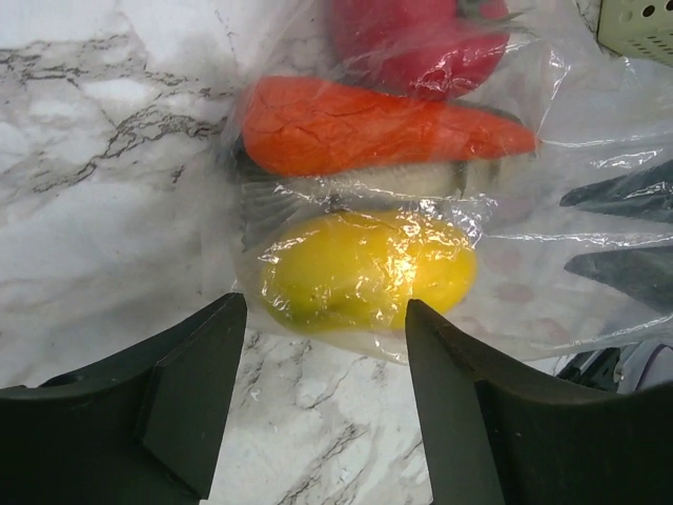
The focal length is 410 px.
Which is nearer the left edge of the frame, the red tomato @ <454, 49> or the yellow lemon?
the yellow lemon
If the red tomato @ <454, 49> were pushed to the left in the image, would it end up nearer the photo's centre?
yes
